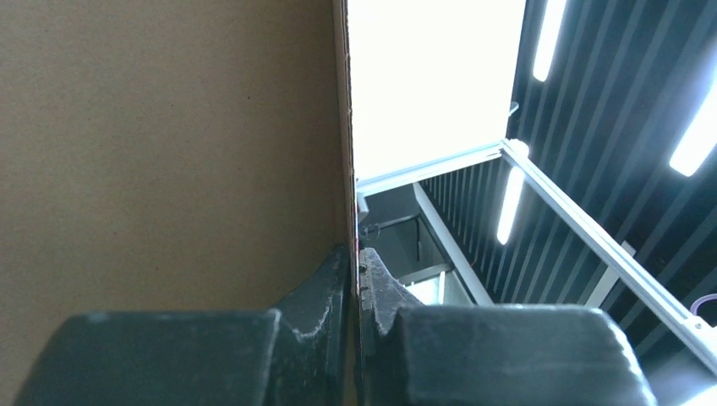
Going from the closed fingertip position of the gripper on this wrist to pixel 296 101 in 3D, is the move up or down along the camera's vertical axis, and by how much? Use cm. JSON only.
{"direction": "up", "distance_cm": 5.9}

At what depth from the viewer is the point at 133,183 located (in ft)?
0.476

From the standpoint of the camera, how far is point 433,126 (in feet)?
3.040

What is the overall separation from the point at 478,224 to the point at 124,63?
418.5cm

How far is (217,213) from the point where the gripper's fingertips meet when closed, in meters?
0.057

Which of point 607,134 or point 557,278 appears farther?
point 557,278

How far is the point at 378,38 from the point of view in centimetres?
74.2

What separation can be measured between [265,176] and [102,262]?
0.258ft

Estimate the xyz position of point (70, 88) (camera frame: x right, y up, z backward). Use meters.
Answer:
(-0.108, 0.044, -0.135)

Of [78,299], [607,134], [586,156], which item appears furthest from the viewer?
[586,156]

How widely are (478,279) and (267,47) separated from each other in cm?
444.8

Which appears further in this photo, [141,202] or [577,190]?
[577,190]

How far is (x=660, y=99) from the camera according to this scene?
1722mm

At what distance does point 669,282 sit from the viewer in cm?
198.6

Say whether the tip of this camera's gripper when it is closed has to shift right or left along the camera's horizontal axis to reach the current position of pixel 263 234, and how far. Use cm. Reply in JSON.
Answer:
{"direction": "left", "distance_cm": 3.7}

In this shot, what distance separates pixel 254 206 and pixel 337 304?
0.253 feet

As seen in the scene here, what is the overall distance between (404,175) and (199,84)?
0.878 meters

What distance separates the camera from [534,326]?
0.033 m

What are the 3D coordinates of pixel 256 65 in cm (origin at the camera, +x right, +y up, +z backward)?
(-3.9, 5.4, -14.0)

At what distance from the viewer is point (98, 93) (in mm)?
136

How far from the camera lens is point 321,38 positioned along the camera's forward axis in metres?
0.140

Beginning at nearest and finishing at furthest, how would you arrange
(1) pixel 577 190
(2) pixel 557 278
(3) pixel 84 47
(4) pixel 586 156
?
(3) pixel 84 47
(4) pixel 586 156
(1) pixel 577 190
(2) pixel 557 278

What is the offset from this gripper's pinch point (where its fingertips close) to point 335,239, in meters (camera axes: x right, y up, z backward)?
(-0.007, 0.003, -0.008)

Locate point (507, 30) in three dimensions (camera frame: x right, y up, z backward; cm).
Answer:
(33.5, 39.1, -81.3)

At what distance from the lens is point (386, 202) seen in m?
1.165

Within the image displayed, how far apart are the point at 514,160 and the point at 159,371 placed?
1047mm
